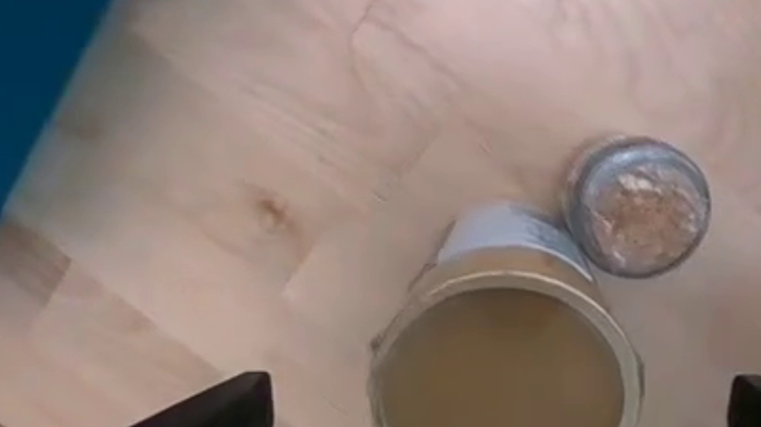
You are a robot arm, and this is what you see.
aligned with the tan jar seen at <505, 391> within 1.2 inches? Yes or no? yes
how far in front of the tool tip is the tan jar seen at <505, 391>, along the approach 2.4 centimetres or so.
